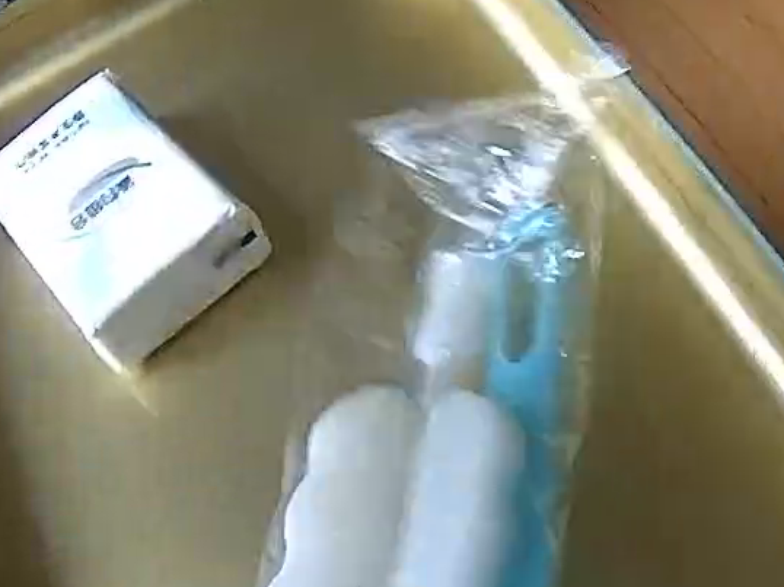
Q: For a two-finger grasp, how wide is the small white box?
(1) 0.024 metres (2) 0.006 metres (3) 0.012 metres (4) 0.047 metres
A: 4
